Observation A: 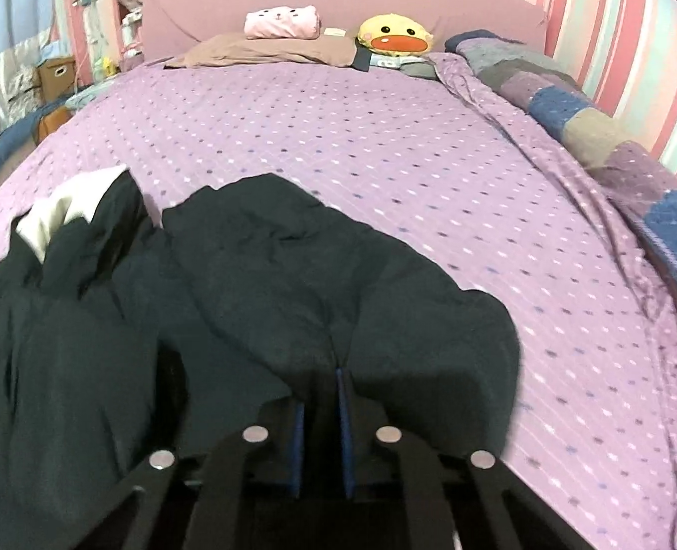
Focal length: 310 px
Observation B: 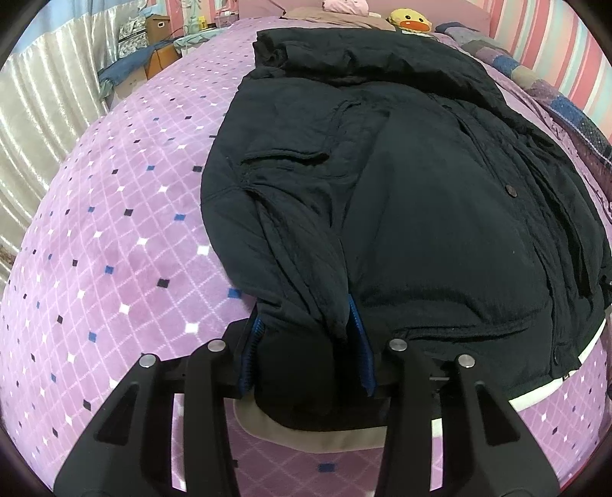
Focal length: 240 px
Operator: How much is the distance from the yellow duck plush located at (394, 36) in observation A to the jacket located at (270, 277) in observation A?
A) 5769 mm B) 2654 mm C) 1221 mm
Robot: C
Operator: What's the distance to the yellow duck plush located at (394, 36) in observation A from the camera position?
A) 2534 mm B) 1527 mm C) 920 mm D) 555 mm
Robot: C
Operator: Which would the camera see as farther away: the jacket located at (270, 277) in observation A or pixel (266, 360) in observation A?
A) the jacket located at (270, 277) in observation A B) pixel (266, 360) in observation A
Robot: A
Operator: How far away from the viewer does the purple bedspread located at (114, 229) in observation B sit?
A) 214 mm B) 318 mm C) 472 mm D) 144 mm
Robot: D
